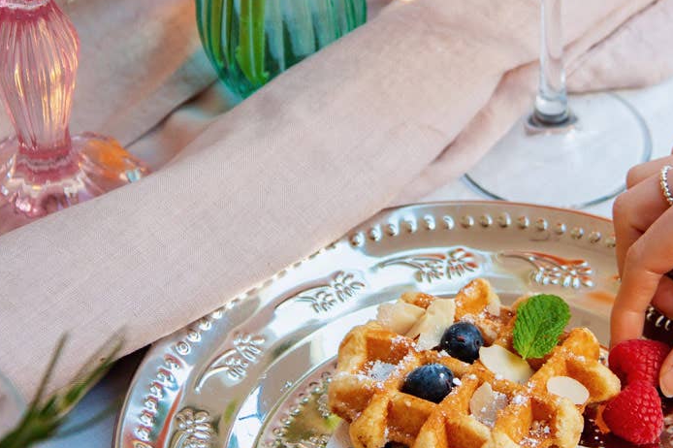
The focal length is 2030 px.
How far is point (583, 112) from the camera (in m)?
0.81
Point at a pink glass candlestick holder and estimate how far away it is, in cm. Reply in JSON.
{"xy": [26, 59], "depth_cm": 71.3}
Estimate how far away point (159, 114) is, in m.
0.80
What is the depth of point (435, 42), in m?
0.78
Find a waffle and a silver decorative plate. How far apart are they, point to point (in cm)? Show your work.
Waffle: at (466, 405), depth ≈ 65.6 cm
Silver decorative plate: at (279, 421), depth ≈ 67.9 cm
Difference in the image plane ≈ 6.3 cm
Depth difference = 67.9 - 65.6 = 2.3 cm
Distance = √(difference in the image plane² + depth difference²) = √(6.3² + 2.3²) = 6.7 cm
